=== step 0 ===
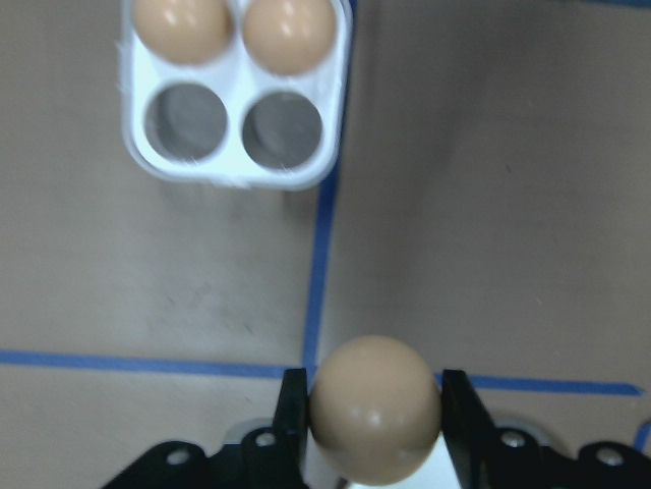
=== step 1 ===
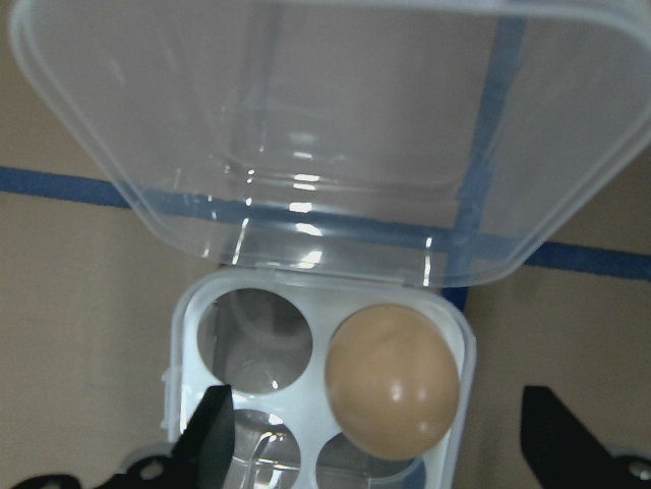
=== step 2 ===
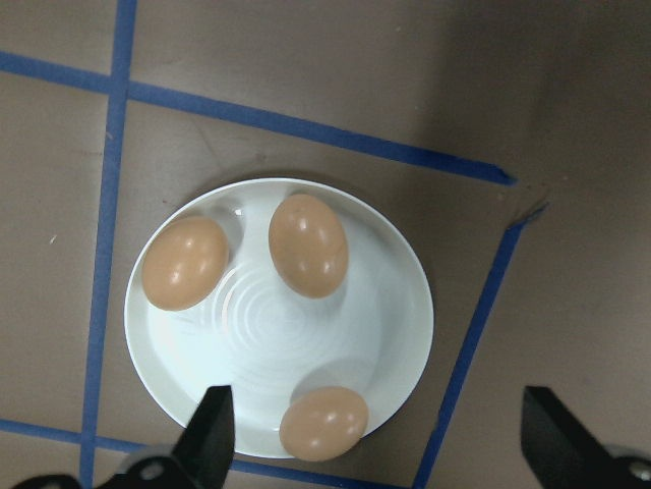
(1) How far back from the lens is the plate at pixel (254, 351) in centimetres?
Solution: about 30.5 centimetres
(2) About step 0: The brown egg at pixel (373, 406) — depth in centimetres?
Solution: about 13.2 centimetres
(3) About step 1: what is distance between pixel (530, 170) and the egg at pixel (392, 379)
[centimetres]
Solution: about 10.1 centimetres
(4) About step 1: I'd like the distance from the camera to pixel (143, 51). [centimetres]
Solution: about 17.4 centimetres
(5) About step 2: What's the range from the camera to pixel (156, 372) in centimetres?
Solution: about 30.2 centimetres
